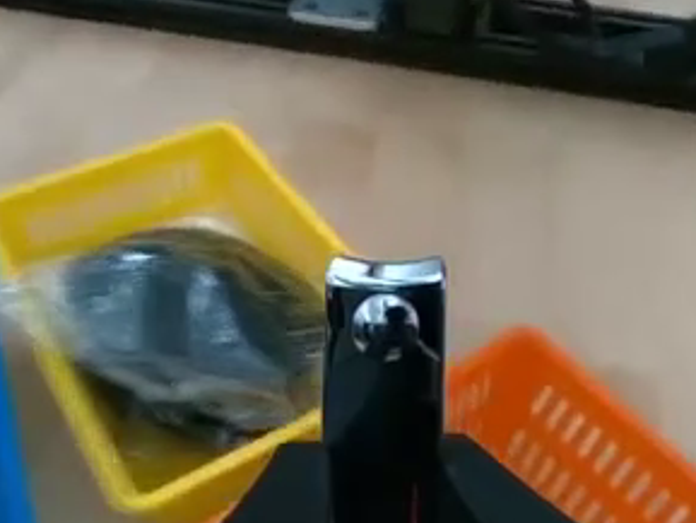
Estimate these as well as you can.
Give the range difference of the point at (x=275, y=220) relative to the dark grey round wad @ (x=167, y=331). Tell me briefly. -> The point at (x=275, y=220) is farther by 0.065 metres.
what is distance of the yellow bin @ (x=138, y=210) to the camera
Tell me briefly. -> 0.340 metres.
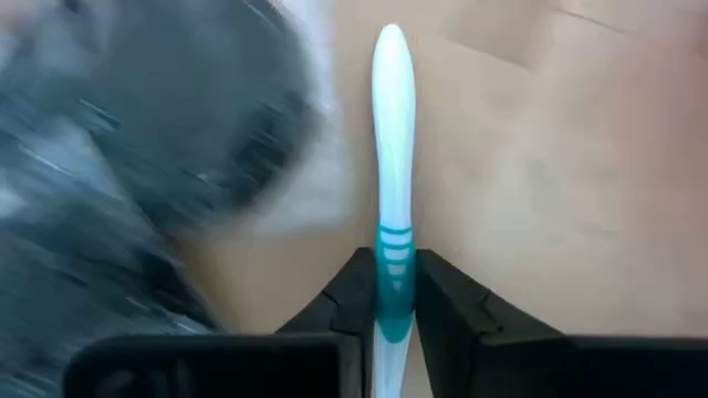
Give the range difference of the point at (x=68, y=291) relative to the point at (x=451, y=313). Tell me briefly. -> The point at (x=68, y=291) is farther by 0.039 metres.
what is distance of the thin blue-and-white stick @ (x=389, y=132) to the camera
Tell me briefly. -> 0.108 metres.
